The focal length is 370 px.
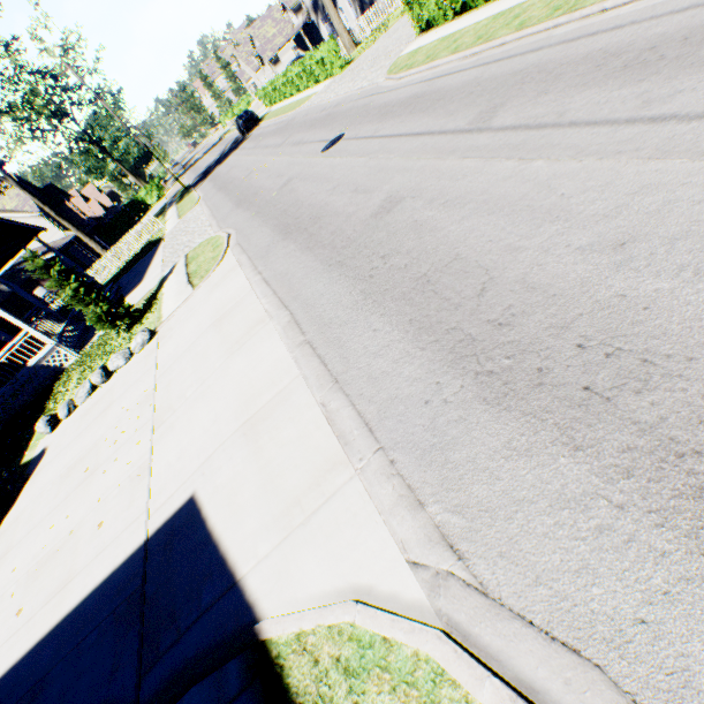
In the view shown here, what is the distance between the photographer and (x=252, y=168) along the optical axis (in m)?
21.0

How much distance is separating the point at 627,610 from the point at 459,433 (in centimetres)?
163

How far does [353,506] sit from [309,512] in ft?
1.80

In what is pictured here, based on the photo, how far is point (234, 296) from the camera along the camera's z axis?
940cm

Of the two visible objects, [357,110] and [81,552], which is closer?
[81,552]

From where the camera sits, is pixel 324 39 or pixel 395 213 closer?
pixel 395 213

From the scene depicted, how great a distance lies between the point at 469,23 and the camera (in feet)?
41.2

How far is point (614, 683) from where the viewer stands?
2023 millimetres

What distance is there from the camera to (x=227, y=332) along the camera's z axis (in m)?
8.11

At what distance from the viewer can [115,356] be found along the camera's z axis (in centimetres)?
1128

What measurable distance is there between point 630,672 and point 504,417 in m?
1.75

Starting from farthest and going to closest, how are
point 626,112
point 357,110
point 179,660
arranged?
1. point 357,110
2. point 626,112
3. point 179,660

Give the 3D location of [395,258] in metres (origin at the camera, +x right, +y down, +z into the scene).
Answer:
(0.72, -1.54, 6.05)

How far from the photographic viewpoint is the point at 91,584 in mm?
5423

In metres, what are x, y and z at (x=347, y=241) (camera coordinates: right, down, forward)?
(-0.09, -2.29, 7.58)

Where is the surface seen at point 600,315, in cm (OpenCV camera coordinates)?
(229, -34, 337)

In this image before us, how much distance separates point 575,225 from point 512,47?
26.0 feet

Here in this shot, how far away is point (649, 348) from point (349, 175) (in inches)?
354

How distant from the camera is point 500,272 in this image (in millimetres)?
4456

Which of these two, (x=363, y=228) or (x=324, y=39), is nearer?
(x=363, y=228)

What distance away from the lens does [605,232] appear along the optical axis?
391cm

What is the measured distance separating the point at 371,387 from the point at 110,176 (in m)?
77.0

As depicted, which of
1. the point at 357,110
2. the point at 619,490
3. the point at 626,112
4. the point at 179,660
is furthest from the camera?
the point at 357,110
